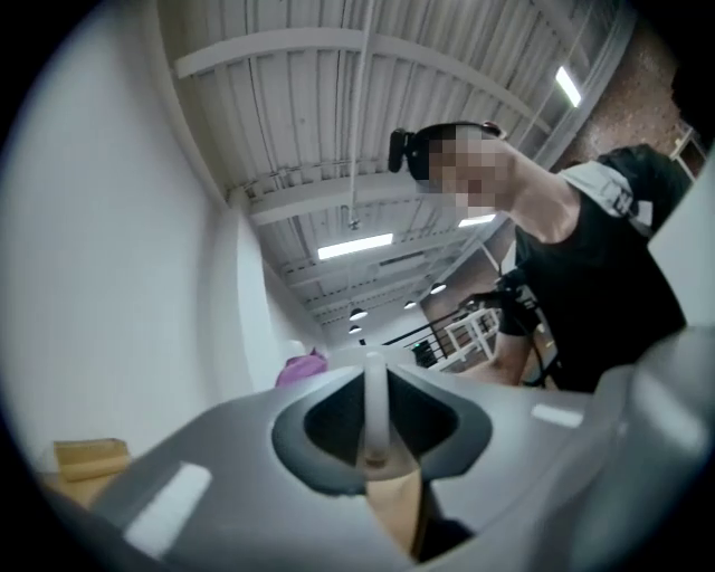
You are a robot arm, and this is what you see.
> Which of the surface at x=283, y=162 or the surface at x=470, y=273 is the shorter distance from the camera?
The surface at x=283, y=162.
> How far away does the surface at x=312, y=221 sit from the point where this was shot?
About 7.6 feet.
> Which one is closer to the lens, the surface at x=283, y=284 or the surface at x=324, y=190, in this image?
The surface at x=324, y=190.
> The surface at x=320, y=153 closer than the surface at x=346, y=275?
Yes.
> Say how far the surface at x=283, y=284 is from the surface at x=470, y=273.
About 15.0 feet.
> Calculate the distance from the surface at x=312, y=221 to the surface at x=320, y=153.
About 3.3 feet.
